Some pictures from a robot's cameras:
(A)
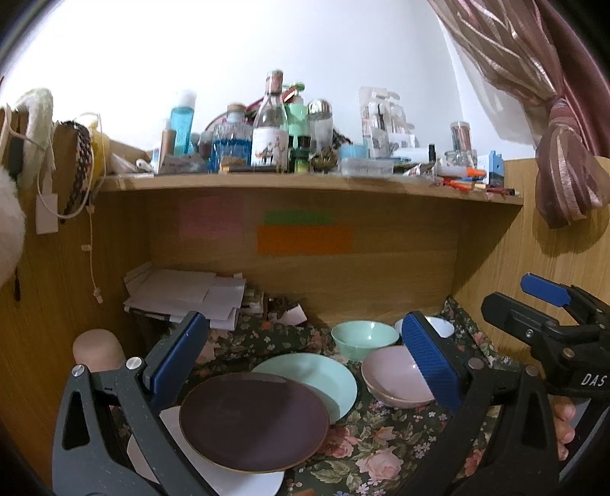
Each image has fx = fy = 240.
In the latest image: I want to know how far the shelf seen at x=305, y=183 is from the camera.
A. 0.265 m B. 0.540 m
A
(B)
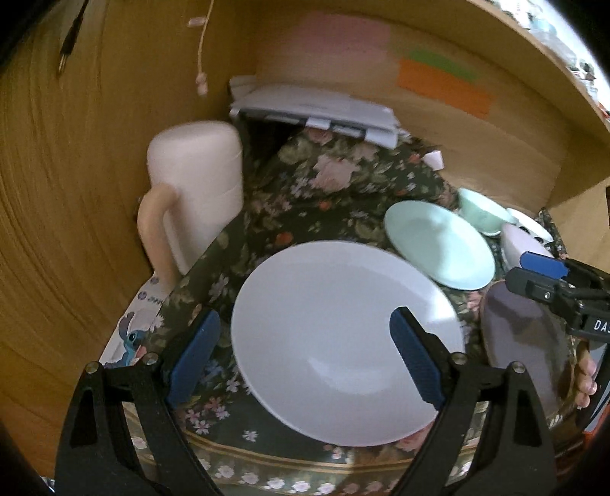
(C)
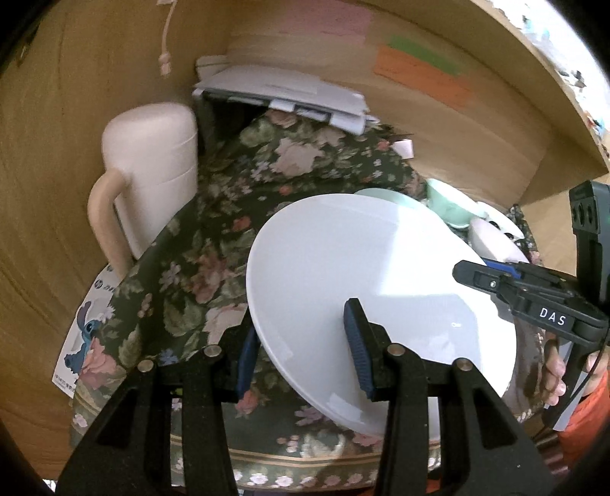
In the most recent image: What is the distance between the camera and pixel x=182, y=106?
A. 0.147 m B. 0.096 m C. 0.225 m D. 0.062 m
A
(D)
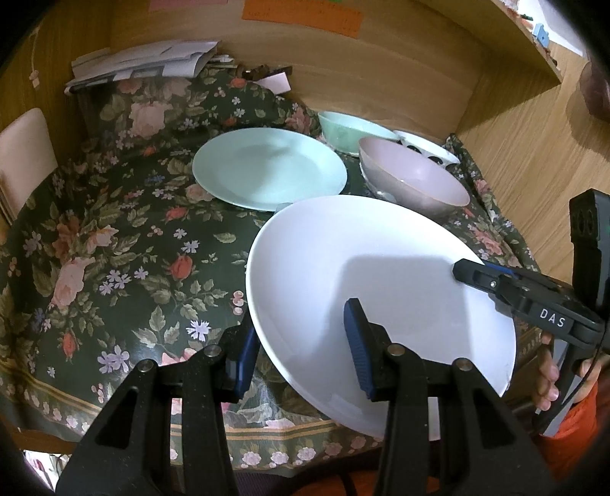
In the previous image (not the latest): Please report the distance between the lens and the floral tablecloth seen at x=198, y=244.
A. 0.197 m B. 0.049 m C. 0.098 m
A
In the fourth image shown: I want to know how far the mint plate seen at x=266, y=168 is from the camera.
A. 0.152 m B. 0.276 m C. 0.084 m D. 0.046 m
B
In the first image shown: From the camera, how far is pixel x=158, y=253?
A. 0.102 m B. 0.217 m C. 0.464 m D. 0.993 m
C
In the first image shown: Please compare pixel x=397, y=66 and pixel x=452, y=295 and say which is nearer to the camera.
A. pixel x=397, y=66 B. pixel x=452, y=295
A
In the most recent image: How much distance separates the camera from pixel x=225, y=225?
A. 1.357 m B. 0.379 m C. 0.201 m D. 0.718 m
C
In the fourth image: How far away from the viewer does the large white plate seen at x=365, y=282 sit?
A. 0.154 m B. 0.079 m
A
